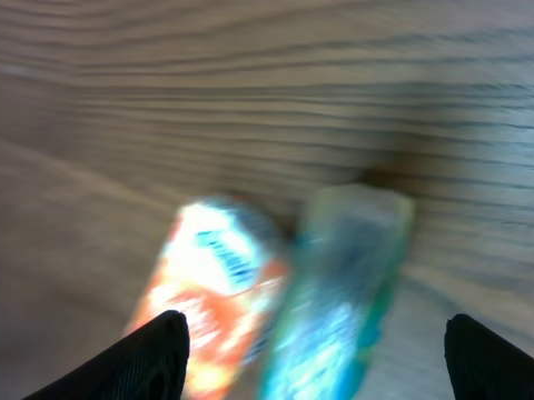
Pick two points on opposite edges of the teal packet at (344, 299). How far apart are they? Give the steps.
Real size ≈ 2.9 cm
Endpoints: (291, 285), (386, 311)
Size in the image = √((386 - 291)² + (311 - 285)²) = 98 px
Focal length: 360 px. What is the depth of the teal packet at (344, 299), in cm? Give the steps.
Depth = focal length × real size / size in the image = 360 × 2.9 / 98 = 10.7 cm
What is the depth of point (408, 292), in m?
0.145
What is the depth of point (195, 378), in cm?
14.7
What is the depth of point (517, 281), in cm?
13.2
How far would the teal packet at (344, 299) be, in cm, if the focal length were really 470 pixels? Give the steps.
Depth = focal length × real size / size in the image = 470 × 2.9 / 98 = 13.9 cm
